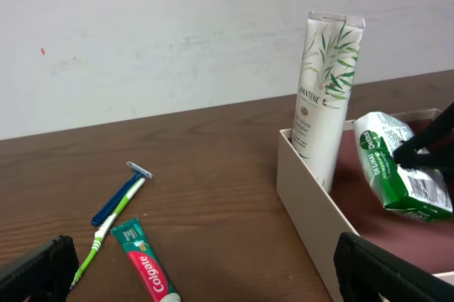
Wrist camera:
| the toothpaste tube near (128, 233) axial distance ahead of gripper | 0.169 meters. |
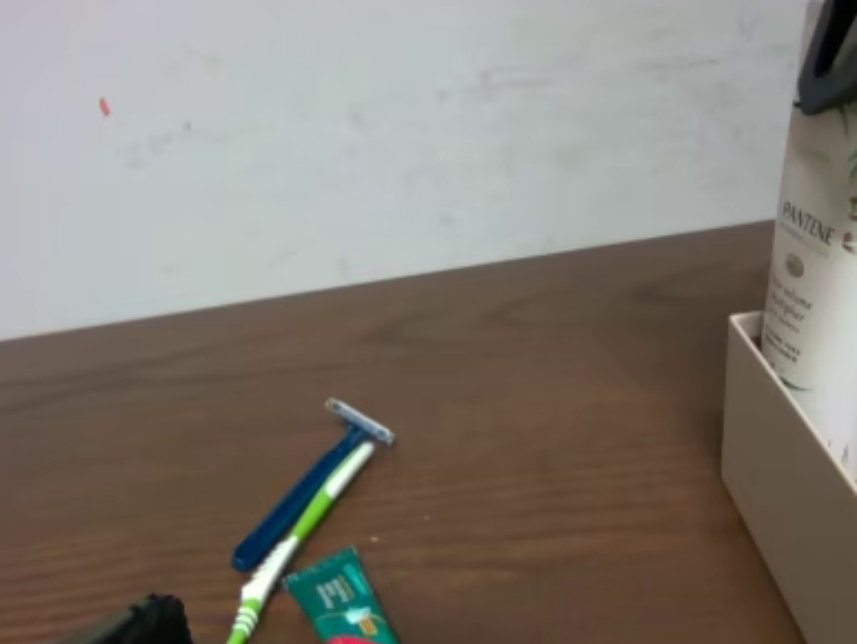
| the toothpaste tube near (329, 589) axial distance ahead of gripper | 0.169 meters. |
